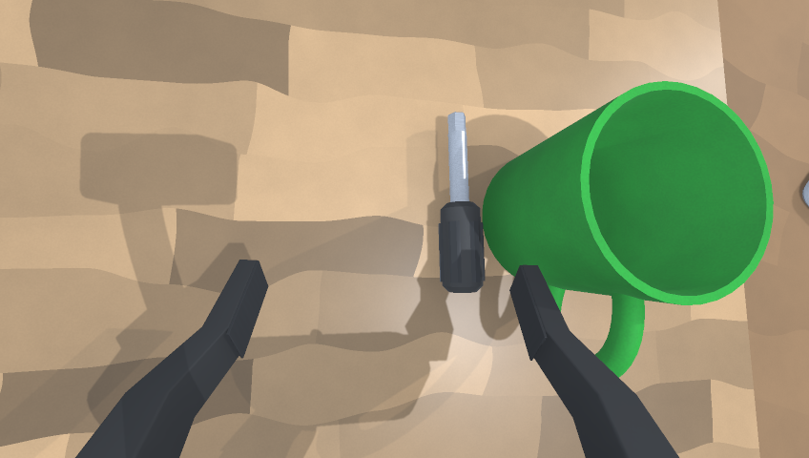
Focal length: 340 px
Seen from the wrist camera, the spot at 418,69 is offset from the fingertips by 1.4 centimeters right.
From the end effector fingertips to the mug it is 13.2 centimeters.
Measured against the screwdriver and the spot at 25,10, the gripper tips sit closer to the screwdriver.
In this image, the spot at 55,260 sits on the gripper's left.
